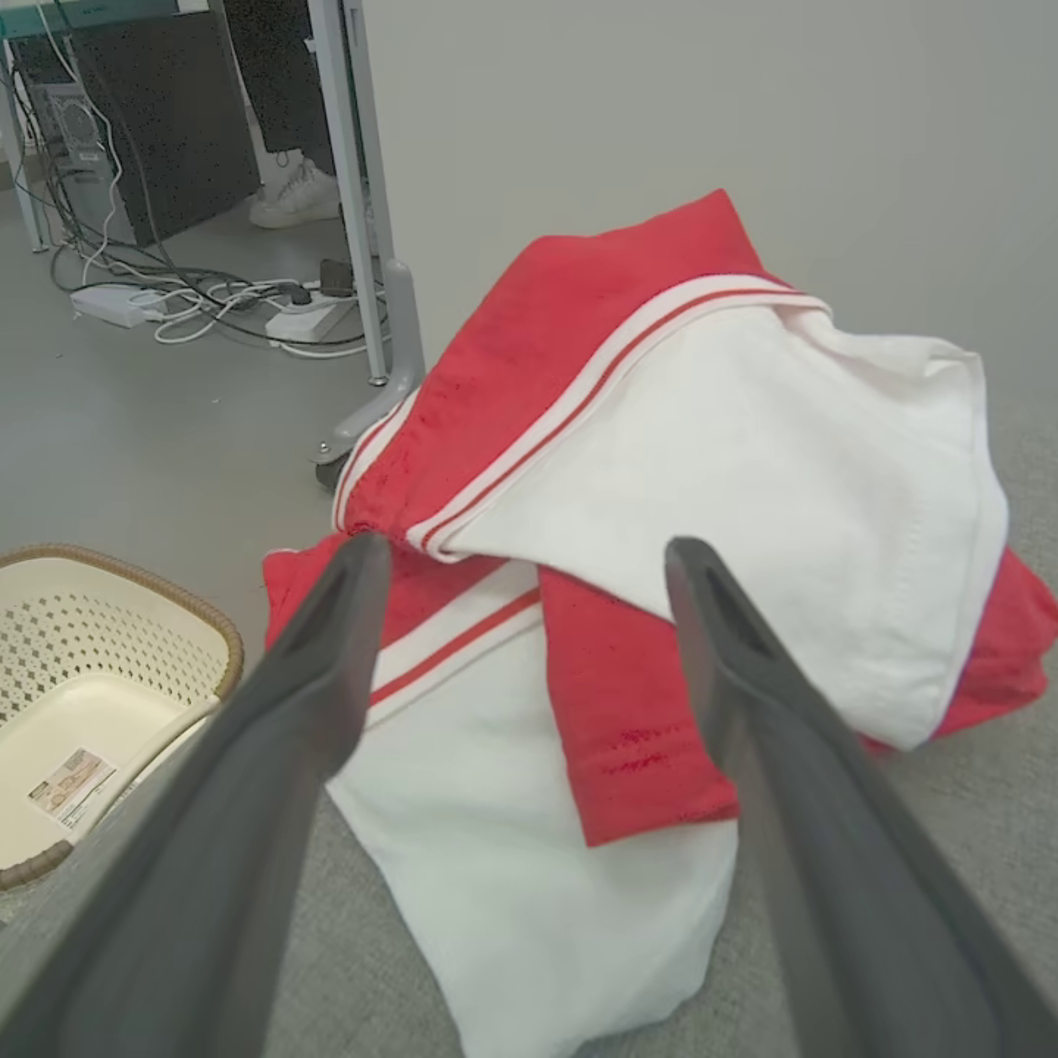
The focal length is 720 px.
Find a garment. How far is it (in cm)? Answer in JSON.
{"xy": [697, 484], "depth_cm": 17.5}
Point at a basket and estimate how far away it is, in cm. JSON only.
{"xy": [5, 719], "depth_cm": 64.2}
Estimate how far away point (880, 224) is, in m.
0.608
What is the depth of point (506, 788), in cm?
16.8
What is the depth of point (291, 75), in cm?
155.6
